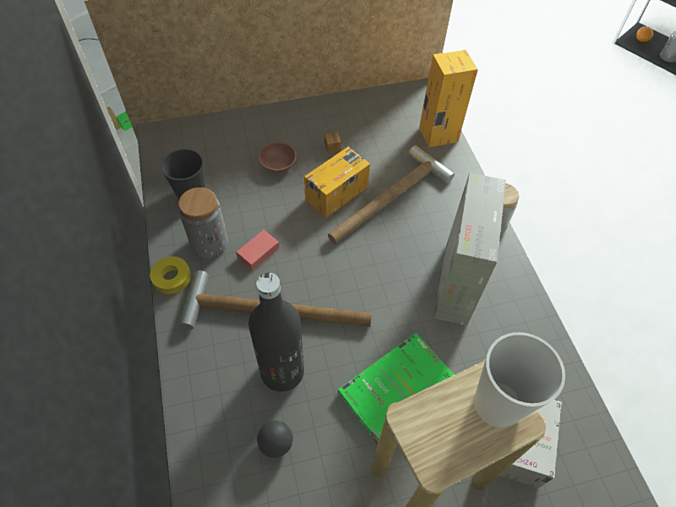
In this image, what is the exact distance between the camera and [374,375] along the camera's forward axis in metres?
0.967

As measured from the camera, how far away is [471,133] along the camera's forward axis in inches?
86.42

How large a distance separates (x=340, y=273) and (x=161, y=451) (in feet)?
1.730

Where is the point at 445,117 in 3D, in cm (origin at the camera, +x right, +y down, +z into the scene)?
(23.1, -29.1, 122.2)

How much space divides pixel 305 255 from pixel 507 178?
120.2cm

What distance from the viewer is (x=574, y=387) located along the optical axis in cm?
98.3

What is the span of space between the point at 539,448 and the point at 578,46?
2.174 m

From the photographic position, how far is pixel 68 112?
99.2 centimetres

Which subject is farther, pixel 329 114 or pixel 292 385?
pixel 329 114

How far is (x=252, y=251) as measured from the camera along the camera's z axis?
109.7 cm

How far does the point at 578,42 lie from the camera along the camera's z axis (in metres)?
2.519

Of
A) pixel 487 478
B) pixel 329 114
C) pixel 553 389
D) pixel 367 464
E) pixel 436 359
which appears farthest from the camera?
pixel 329 114

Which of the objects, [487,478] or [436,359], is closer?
[487,478]

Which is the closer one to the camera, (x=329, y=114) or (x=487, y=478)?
(x=487, y=478)

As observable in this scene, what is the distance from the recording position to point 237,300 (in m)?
1.035

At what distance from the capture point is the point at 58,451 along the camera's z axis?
25.48 inches

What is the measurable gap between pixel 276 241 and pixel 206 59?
435 mm

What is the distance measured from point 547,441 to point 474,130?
1560mm

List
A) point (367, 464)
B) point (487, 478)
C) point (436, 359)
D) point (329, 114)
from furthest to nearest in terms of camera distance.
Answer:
1. point (329, 114)
2. point (436, 359)
3. point (367, 464)
4. point (487, 478)

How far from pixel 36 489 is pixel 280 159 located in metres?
0.833

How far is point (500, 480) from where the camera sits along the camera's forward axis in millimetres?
897

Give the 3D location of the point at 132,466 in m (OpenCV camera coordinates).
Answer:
(-0.338, 0.349, 0.935)

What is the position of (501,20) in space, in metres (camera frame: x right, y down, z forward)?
(0.745, -1.060, 2.596)
